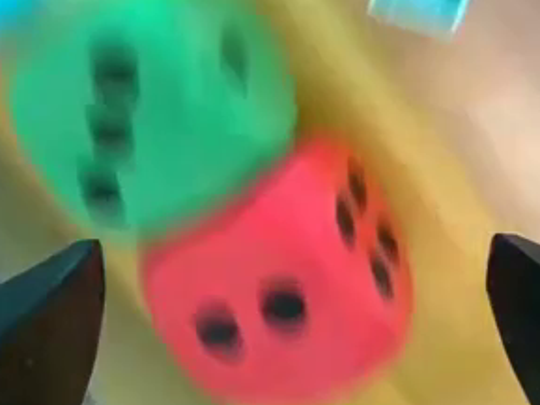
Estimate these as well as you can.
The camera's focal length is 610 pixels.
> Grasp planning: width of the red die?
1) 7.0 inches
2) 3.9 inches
2
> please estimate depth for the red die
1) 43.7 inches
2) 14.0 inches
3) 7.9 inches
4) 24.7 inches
3
